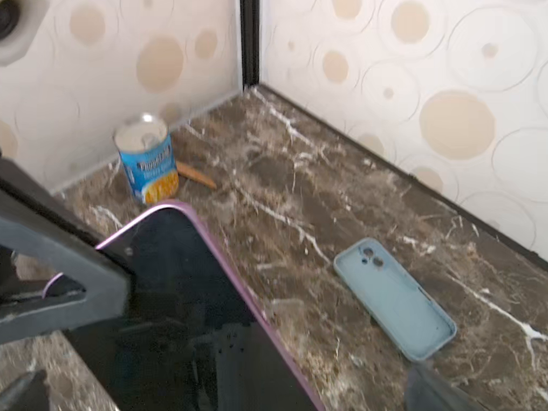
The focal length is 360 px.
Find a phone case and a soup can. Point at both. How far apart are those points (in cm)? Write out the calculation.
Phone case: pixel (408, 313), depth ≈ 45.1 cm
Soup can: pixel (142, 138), depth ≈ 54.1 cm
Offset in the image plane ≈ 41.2 cm
Depth offset = 54.1 - 45.1 = 9.0 cm
Distance = sqrt(offset in the image plane^2 + depth offset^2) = sqrt(41.2^2 + 9.0^2) = 42.2 cm
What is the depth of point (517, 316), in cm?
44.3
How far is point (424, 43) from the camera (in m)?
0.521
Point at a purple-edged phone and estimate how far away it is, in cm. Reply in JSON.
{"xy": [192, 365], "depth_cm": 14.3}
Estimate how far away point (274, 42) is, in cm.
76.4
